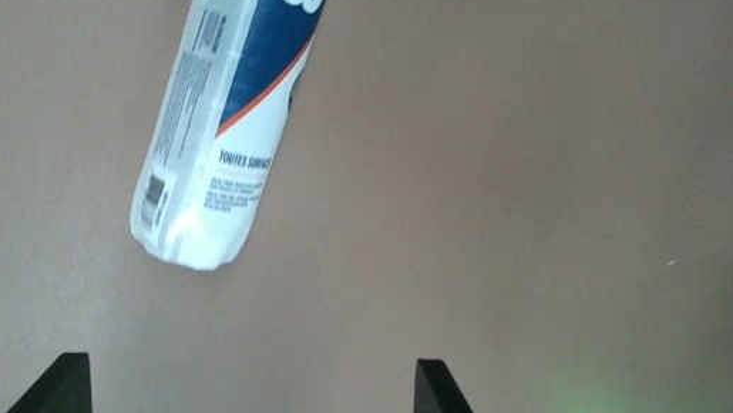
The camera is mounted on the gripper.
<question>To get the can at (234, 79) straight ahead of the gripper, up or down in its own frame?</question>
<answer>Up.</answer>
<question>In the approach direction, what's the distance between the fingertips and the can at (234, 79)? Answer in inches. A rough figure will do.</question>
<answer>6 in.</answer>
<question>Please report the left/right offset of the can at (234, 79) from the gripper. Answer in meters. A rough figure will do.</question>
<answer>0.02 m to the left.</answer>
